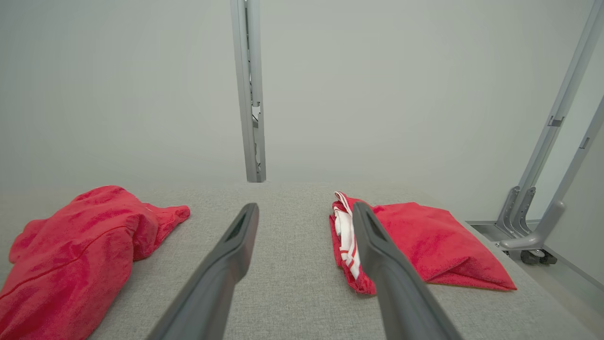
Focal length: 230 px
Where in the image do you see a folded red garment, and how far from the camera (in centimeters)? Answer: (415, 241), 29 cm
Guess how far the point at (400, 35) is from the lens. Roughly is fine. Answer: 67 cm
